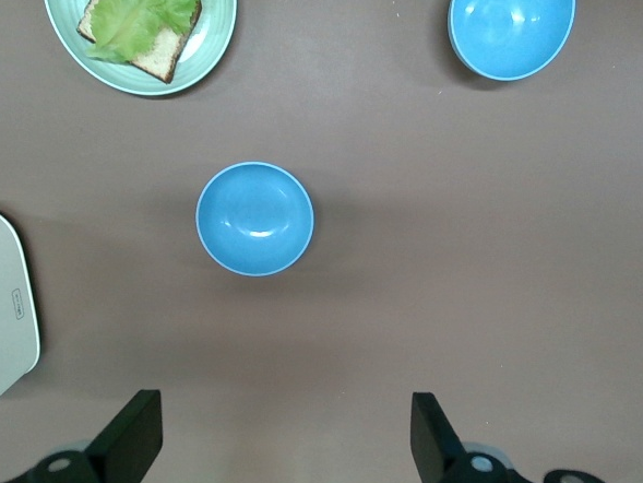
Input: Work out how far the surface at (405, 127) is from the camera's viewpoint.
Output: The surface at (405, 127) sits about 51.9 cm away.
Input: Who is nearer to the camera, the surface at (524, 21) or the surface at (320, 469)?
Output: It looks like the surface at (524, 21) is nearer.
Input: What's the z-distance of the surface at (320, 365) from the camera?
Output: About 59.9 cm.
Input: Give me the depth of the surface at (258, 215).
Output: It's about 52.8 cm away.
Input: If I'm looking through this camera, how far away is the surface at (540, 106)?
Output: Its depth is about 52.2 cm.
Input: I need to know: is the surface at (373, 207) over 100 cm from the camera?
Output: nope
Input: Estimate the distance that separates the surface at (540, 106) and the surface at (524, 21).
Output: approx 10.1 cm
